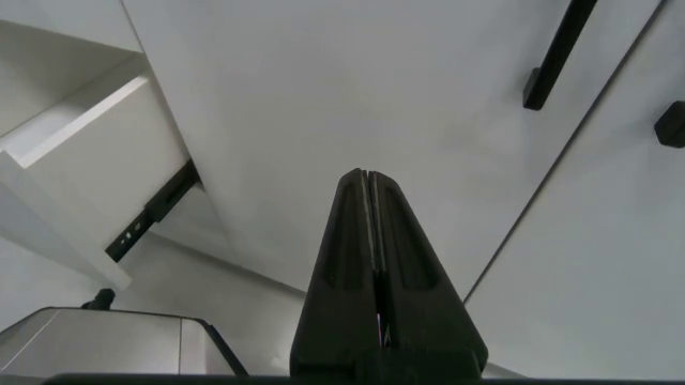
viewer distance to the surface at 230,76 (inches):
13.5
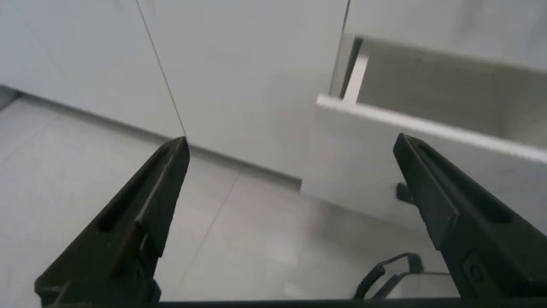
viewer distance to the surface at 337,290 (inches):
26.7
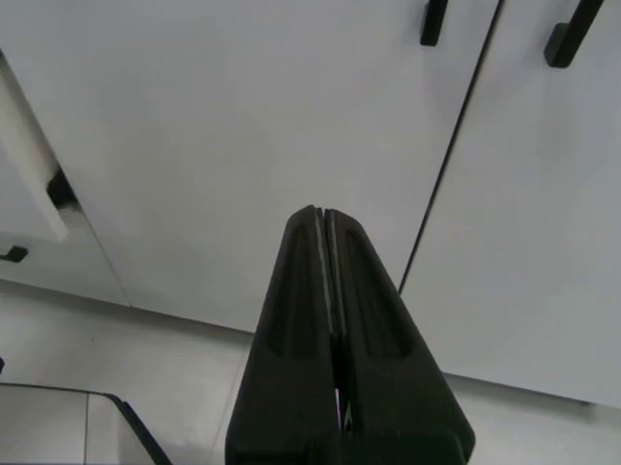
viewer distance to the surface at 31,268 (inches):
25.7
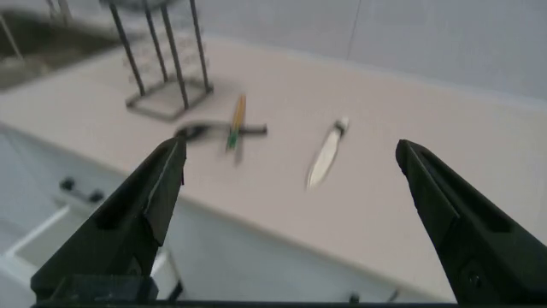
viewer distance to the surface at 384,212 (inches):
17.0
